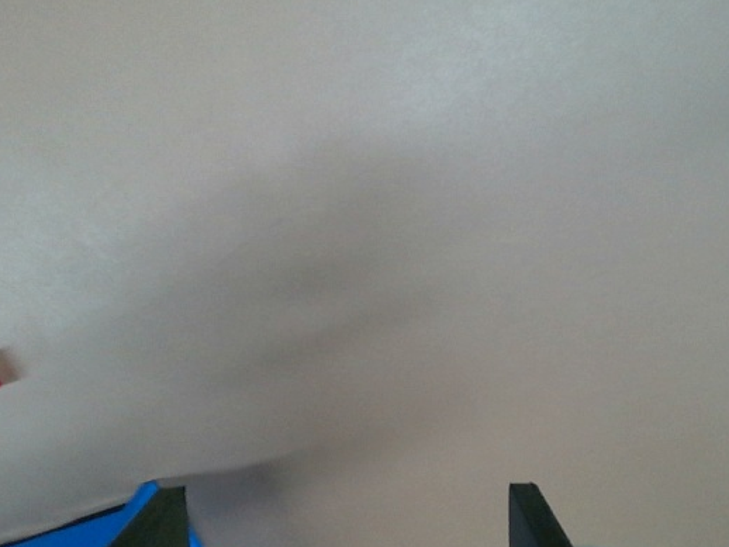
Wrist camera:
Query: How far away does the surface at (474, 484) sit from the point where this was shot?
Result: 54.4 cm
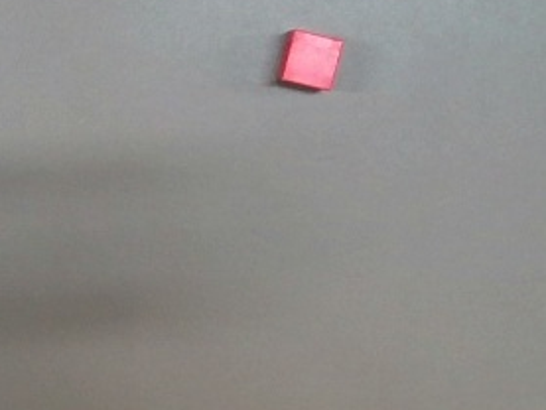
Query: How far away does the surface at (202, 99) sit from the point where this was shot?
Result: 56.2 cm
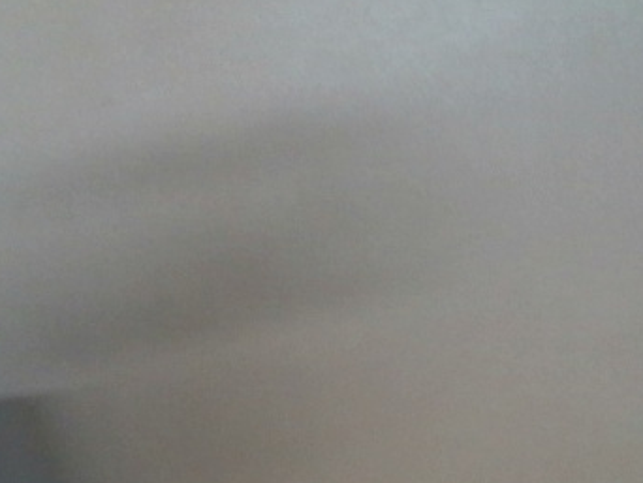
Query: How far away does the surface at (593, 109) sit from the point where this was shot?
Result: 53.1 cm
